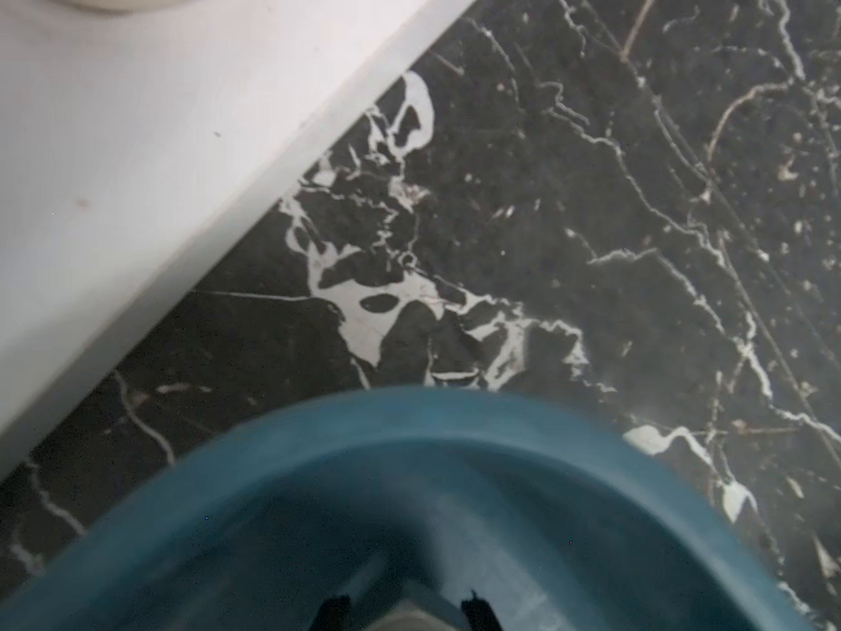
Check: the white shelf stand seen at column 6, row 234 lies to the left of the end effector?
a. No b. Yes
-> b.
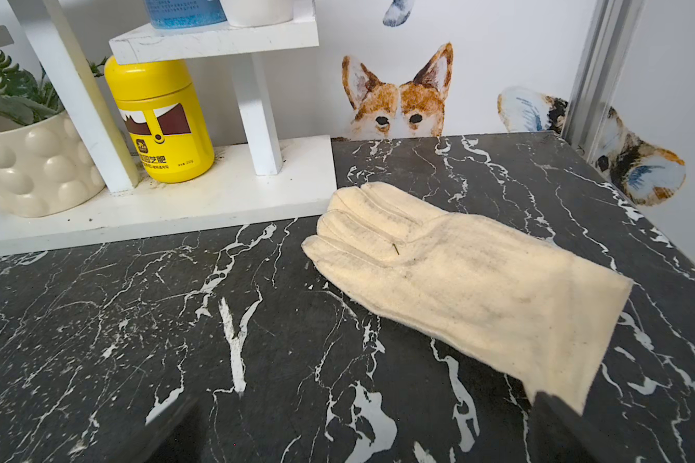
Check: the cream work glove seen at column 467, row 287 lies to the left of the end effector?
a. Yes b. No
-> b.
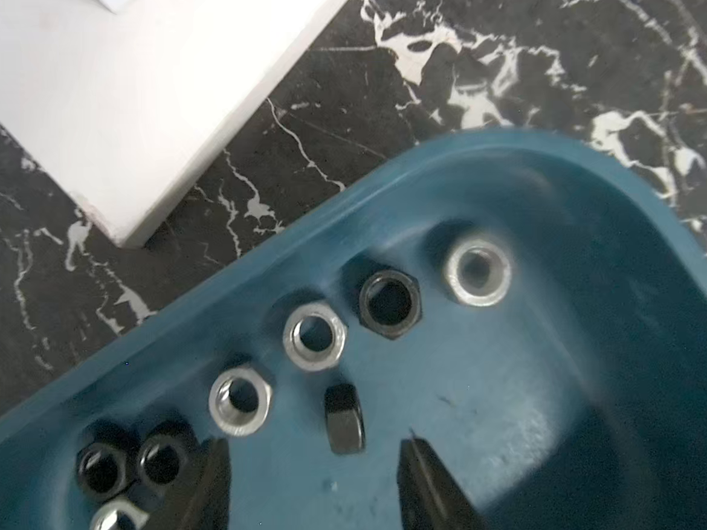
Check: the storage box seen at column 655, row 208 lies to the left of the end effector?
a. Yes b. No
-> b.
